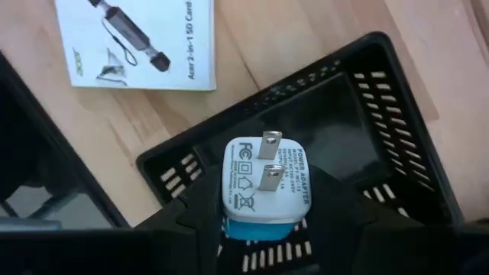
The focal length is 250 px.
Q1. In terms of the image's left and right, which way does the black slotted basket at <340, 107> go to reach the white plug adapter at <265, 168>?
A1. left

Q2. Would a robot that picked up the black slotted basket at <340, 107> and carried it to the white plug adapter at <265, 168> need to move it farther from the camera or closer to the camera?
A2. closer

Q3. From what you can see, is the white plug adapter at <265, 168> narrow enough to fit between fingers opened to 0.08 meters?
A3. Yes.

Q4. Which direction in the image, down or up, should the black slotted basket at <340, 107> be moved toward the white plug adapter at <265, 168>?
A4. down

